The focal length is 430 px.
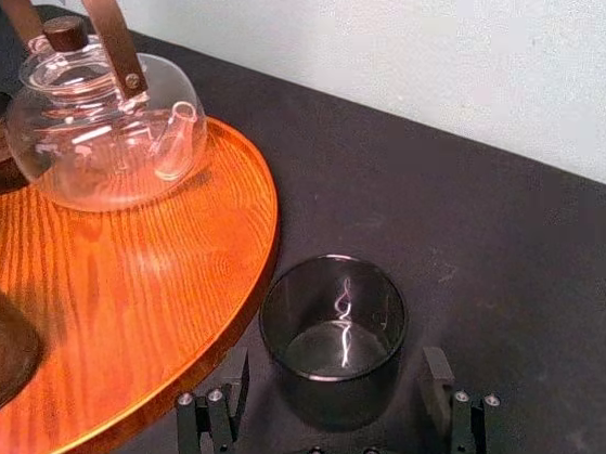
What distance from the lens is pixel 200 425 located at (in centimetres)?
14.9

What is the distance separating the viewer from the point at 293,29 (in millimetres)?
433

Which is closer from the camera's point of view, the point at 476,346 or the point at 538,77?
the point at 476,346

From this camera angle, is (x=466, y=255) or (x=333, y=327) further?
(x=466, y=255)

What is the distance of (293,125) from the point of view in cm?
40.3

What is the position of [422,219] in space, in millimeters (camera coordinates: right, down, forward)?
(85, -5, 299)

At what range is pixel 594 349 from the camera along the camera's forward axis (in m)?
0.219

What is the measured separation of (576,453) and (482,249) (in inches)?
4.93

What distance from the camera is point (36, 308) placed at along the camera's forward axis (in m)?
0.270

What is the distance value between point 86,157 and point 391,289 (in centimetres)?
22.4

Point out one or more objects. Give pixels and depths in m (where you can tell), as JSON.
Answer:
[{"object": "round wooden tray", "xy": [133, 281], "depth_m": 0.278}, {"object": "dark smoked glass", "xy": [335, 334]}]

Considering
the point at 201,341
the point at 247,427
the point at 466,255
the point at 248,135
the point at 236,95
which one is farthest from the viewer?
the point at 236,95

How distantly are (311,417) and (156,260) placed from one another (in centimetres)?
15.3

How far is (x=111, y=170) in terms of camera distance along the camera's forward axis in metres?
0.298

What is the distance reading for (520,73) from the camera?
0.311m

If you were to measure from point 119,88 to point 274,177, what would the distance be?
0.129 m

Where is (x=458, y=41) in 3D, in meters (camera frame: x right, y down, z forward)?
(0.122, -0.145, 0.329)

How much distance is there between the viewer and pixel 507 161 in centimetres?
33.6
